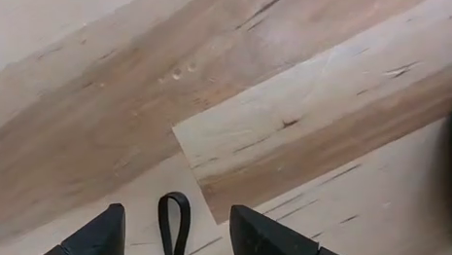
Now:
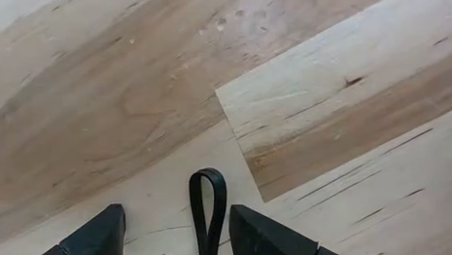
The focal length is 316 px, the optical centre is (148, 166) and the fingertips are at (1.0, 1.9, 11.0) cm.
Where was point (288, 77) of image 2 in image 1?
[234, 118]
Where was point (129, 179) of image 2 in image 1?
[99, 200]
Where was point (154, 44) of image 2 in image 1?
[120, 88]
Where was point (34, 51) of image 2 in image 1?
[21, 90]
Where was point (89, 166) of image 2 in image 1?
[64, 188]
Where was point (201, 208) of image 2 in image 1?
[167, 226]
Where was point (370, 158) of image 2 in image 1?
[309, 188]
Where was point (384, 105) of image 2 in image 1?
[317, 143]
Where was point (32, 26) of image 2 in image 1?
[20, 71]
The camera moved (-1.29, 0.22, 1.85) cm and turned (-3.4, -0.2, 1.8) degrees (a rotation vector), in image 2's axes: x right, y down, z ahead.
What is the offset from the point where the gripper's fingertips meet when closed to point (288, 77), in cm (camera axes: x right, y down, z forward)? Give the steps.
Match in image 1: (234, 118)
Lens distortion: small
Corrected for the turn = (234, 118) rotated by (3.4, 0.2, -1.8) degrees = (234, 96)
Disparity in x = 234 - 288 = -54 px
Pixels from centre = 234 - 148 = 86 px
Depth = (focal length × move right - pixels from centre × move ahead) / disparity = (316 × (-1.29) - 86 × 1.85) / (-54) = (-407.64 - 159.1) / (-54) = -566.74 / (-54) = 10.5 cm
Right of the camera = (x - centre x) × depth / focal length = (288 - 148) × 10.5 / 316 = 4.7 cm
Down from the camera = (y - centre y) × depth / focal length = (77 - 166) × 10.5 / 316 = -3.0 cm
Offset = (right, down, depth) - fingertips = (4.7, -3.0, 10.5) - (1.0, 1.9, 11.0) = (3.7, -4.9, -0.5) cm
Between the fingers? no
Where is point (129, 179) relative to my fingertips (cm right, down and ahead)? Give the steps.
Match in image 1: (99, 200)
Lens distortion: small
Corrected for the turn = (99, 200) rotated by (3.4, 0.2, -1.8) degrees = (101, 183)
Disparity in x = 101 - 129 = -28 px
Pixels from centre = 101 - 148 = -47 px
Depth = (focal length × move right - pixels from centre × move ahead) / disparity = (316 × (-1.29) - (-47) × 1.85) / (-28) = (-407.64 - (-86.95)) / (-28) = -320.69 / (-28) = 11.5 cm
Right of the camera = (x - centre x) × depth / focal length = (129 - 148) × 11.5 / 316 = -0.7 cm
Down from the camera = (y - centre y) × depth / focal length = (179 - 166) × 11.5 / 316 = 0.5 cm
Offset = (right, down, depth) - fingertips = (-0.7, 0.5, 11.5) - (1.0, 1.9, 11.0) = (-1.7, -1.4, 0.5) cm
Between the fingers? maybe
